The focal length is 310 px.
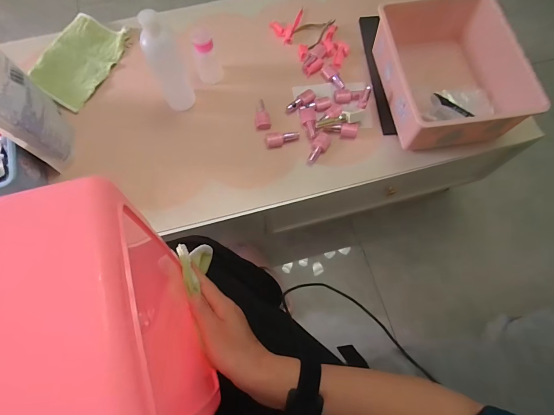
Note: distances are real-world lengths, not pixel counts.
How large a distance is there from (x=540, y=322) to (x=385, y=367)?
10.39 inches

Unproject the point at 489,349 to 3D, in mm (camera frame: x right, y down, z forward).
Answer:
(343, 230, 499)

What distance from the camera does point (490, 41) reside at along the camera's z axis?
2.157 ft

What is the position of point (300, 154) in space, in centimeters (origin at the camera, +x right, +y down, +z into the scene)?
(4.8, -11.3, 65.4)

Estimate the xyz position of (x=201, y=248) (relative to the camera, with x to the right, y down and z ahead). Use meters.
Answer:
(-0.109, 0.060, 0.436)

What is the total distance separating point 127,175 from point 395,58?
0.605 meters

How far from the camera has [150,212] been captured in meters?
0.642

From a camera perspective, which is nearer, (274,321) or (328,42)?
(274,321)

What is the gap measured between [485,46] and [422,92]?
0.564 feet

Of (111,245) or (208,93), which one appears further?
(208,93)

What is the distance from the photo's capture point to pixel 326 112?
2.218 ft

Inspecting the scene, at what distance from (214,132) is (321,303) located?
22.11 inches

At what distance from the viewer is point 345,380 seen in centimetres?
30.2

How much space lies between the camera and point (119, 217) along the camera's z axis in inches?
7.65

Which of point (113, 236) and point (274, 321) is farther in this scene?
point (274, 321)

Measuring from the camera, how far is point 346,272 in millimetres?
932

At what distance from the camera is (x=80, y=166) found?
0.641m

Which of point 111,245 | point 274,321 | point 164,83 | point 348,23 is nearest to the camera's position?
point 111,245

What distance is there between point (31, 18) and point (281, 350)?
1.916 m

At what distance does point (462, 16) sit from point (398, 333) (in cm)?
79.1

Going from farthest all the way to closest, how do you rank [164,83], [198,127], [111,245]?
[198,127] → [164,83] → [111,245]

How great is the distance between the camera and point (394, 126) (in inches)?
26.31

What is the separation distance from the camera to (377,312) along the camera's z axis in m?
0.851
